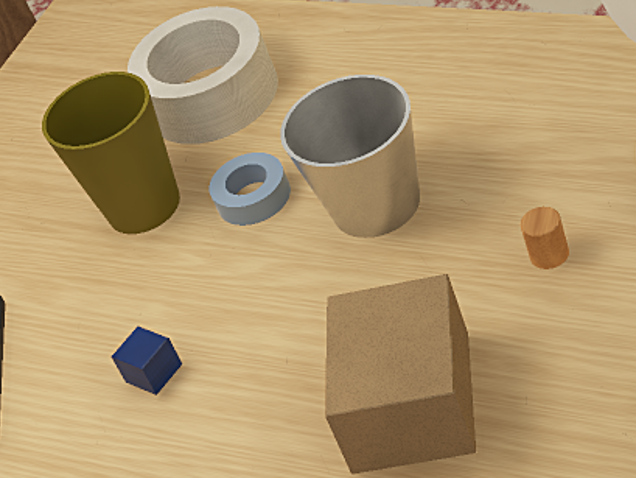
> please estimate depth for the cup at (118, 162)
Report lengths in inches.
46.2
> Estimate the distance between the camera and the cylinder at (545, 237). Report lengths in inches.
42.1
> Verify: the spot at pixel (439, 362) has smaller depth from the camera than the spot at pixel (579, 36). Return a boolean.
True
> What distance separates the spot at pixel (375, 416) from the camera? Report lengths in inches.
38.5
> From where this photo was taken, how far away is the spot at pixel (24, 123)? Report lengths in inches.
54.0
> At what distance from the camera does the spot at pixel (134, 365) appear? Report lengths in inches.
43.2
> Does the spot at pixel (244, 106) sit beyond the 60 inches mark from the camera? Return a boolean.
False
